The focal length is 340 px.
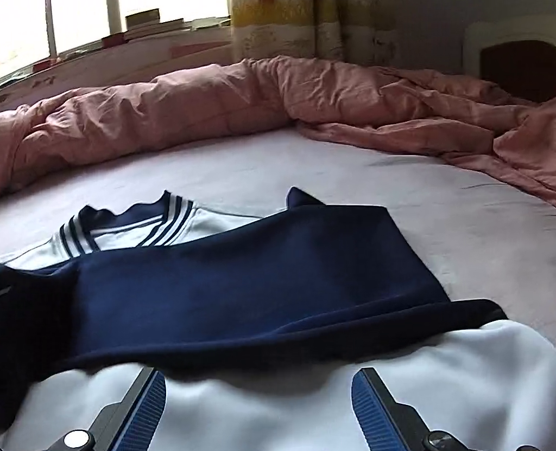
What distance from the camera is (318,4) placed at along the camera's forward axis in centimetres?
88.6

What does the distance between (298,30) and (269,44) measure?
4.14 inches

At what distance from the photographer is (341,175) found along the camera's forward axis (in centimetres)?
52.7

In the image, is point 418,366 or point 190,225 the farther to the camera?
point 190,225

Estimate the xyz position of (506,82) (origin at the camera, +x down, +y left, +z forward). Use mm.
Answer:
(-603, -879, 987)

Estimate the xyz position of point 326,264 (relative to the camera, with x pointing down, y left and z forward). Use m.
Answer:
(0.034, -0.042, 0.289)

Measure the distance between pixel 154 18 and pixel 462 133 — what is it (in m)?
1.030

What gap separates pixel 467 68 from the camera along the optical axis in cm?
116.2

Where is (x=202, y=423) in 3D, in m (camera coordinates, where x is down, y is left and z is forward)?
(0.090, 0.034, 0.131)

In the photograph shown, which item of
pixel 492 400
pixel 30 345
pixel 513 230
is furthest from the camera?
pixel 513 230

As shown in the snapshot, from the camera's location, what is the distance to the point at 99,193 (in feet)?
1.802

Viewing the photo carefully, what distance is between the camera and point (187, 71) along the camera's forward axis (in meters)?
0.842

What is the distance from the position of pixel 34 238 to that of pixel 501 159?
834 mm

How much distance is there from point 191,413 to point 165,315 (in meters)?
0.120

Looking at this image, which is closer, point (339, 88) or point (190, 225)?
point (190, 225)

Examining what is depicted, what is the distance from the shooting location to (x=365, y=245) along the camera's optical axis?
1.029 feet

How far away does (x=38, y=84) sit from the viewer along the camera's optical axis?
2.962ft

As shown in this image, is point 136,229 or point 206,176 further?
point 206,176

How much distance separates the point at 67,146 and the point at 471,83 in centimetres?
100.7

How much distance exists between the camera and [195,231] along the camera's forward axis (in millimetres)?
364

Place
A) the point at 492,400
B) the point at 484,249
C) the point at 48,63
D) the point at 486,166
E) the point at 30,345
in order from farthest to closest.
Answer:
the point at 48,63, the point at 486,166, the point at 484,249, the point at 30,345, the point at 492,400

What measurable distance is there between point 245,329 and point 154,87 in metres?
0.770

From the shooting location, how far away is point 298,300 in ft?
0.825
